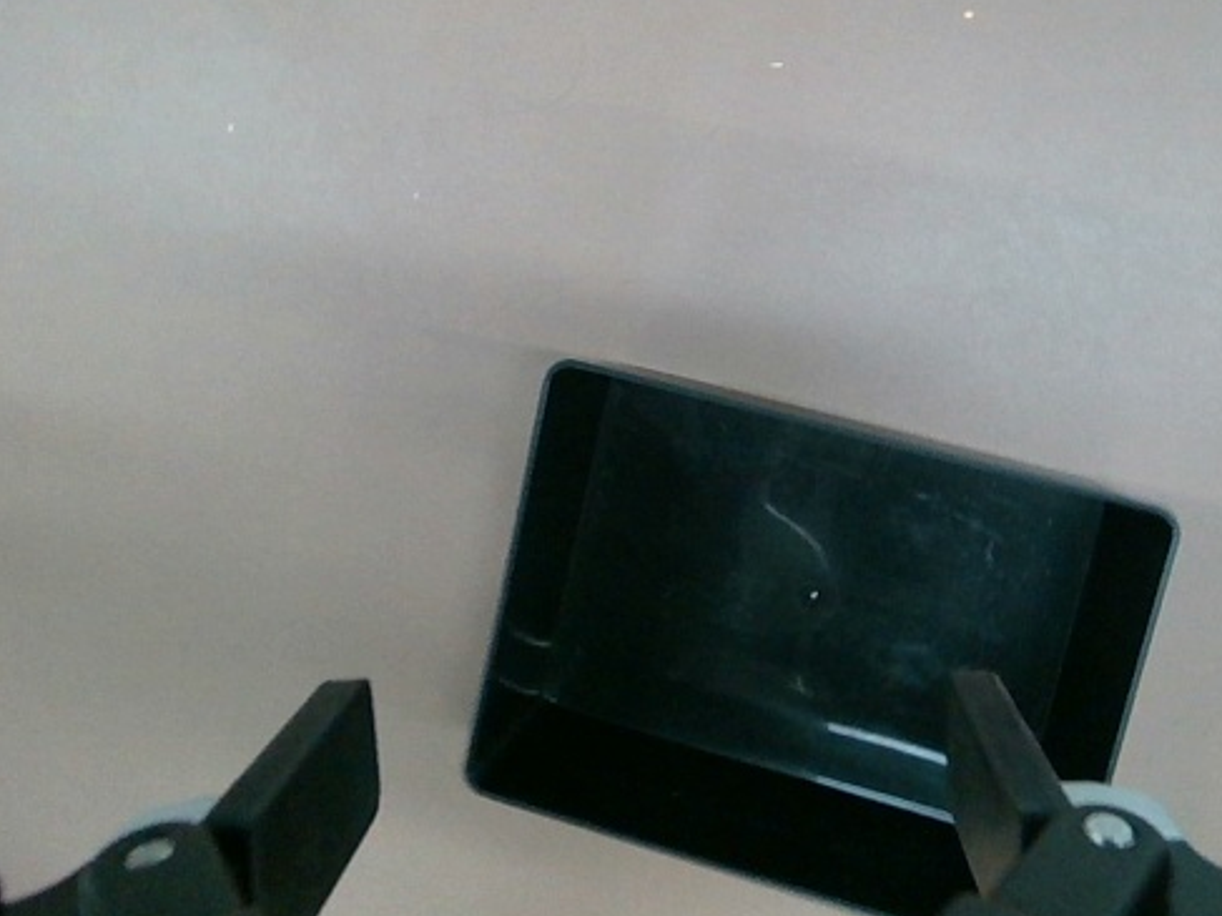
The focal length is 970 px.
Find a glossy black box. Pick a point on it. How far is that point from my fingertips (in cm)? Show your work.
Where the fingertips would meet: pixel (662, 691), depth ≈ 16.4 cm
Glossy black box: pixel (751, 591), depth ≈ 59.4 cm
Ahead = object depth − fingertip depth = 59.4 − 16.4 = 43.0 cm
Right of the fingertips ≈ 2.6 cm
Down from the fingertips ≈ 9.5 cm
Straight-line distance = √(ahead² + right² + down²) = √(43.0² + 2.6² + 9.5²) = 44.1 cm
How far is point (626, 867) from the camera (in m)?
0.62
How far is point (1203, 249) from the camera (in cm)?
54.6
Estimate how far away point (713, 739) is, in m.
0.60
